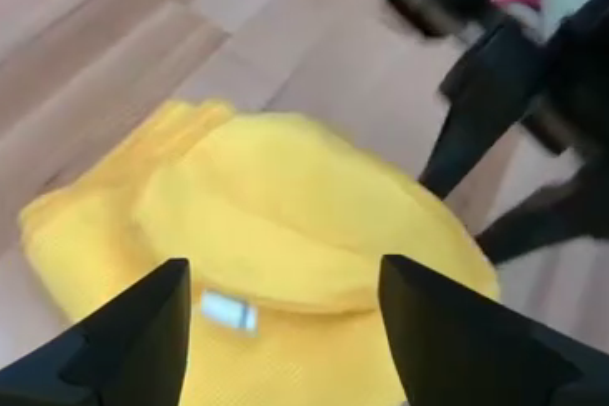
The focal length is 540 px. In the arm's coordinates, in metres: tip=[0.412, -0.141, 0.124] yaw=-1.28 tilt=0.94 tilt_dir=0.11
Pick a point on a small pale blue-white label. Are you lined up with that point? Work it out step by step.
Small pale blue-white label: at (227, 310)
Going straight down, the gripper lands at: (193, 387)
Offset right in the image ≈ 0.010 m
Offset up in the image ≈ 0.027 m
Image right, in the arm's axes = (cos(yaw), sin(yaw)) = (cos(-1.28), sin(-1.28)) = (0.287, -0.958)
Image up, in the arm's axes = (-sin(yaw), cos(yaw)) = (0.958, 0.287)
Move = offset right × image right + offset up × image up = 0.010 × (0.287, -0.958) + 0.027 × (0.958, 0.287) = (0.029, -0.002) m
Target = tip + move = (0.412, -0.141) + (0.029, -0.002) = (0.441, -0.143) m
Length of the move = √(0.029² + (-0.002)²) = 0.029 m
Lined up (within 0.02 m)? 0.029 ≥ 0.02, so no
